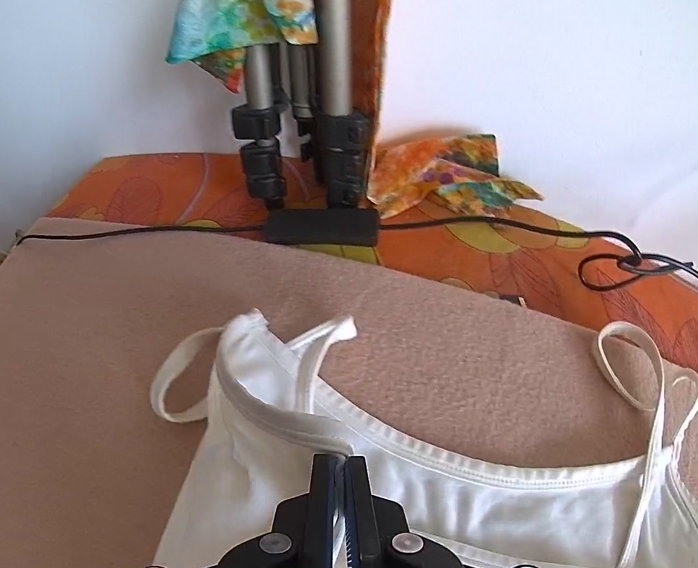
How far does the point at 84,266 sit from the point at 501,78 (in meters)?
0.302

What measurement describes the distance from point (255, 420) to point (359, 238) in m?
0.127

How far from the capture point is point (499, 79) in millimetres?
199

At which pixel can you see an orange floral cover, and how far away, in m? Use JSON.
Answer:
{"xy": [520, 244], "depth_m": 0.237}

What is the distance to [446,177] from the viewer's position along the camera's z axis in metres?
0.235

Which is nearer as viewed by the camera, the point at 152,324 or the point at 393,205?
the point at 152,324

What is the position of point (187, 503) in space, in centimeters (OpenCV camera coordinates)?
(-6.8, 8.8, 13.5)

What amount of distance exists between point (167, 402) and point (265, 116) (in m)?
0.161

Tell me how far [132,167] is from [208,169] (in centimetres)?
9.9

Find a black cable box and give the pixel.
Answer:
(321,228)

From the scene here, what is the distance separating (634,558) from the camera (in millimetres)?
112

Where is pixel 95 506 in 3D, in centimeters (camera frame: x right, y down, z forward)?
(-12.4, 10.1, 13.8)

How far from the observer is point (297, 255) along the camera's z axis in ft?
0.750

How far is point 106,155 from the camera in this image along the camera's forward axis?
365 mm

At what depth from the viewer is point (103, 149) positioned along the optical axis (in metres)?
0.360

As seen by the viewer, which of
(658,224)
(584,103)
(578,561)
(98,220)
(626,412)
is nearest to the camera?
(578,561)

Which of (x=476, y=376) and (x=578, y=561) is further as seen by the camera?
(x=476, y=376)

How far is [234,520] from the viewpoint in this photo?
0.383 ft

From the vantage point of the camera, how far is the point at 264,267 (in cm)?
22.5
